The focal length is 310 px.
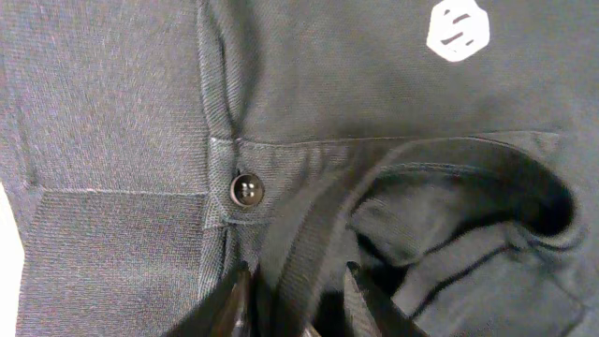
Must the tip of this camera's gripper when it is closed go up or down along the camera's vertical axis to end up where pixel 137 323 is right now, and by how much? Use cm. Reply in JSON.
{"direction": "down", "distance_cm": 1.9}

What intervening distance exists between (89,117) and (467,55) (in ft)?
0.44

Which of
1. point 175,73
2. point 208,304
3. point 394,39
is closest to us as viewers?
point 208,304

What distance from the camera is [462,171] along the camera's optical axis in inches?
4.60

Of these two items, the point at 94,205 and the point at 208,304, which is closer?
the point at 208,304

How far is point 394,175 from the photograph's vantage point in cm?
11.2

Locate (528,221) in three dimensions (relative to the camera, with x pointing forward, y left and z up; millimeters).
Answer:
(126, -96, -22)

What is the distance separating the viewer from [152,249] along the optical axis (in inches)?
3.97

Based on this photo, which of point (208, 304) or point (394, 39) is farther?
point (394, 39)

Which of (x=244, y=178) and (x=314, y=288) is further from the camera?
(x=244, y=178)

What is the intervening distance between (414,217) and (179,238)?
8.6 cm

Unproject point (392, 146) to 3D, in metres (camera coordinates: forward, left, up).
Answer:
(0.116, -0.035, 0.009)

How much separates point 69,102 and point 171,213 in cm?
4.4

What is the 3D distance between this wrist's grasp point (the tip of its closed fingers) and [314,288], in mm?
16

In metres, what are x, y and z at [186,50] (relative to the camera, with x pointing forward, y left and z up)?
(0.090, 0.034, 0.035)

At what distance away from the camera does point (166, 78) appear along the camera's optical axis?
90mm

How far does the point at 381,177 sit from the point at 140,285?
9.1 cm

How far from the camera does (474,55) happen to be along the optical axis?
0.384 ft

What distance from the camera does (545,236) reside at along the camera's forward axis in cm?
12.3

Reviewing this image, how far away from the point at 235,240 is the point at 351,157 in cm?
5.1

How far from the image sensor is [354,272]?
8.3cm

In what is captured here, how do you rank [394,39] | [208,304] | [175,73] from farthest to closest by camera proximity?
[394,39]
[175,73]
[208,304]

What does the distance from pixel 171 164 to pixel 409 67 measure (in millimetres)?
91

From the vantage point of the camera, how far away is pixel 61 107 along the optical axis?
0.289 ft

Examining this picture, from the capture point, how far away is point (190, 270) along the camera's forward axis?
0.339ft

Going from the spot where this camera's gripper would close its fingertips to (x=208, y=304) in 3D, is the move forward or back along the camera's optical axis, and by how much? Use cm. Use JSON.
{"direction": "back", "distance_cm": 2.9}

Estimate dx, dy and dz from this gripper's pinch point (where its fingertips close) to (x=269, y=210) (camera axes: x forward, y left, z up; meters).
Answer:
(0.012, 0.010, 0.019)
